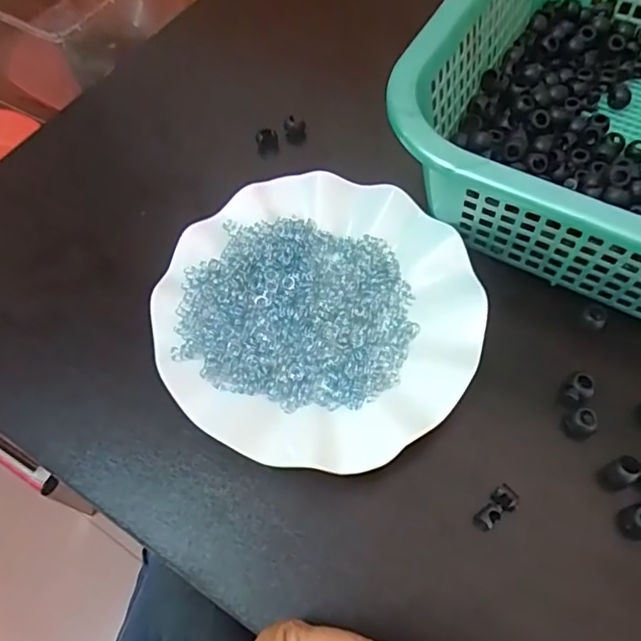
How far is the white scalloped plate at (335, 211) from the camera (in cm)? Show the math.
Edge pixels: (149, 313), (488, 313)
Real size: about 20.1 cm
Size in pixels = 488 - 149 = 339 px
Focal length: about 560 px
Distance from the camera = focal length * real size / size in pixels = 560 * 20.1 / 339 = 33.2 cm
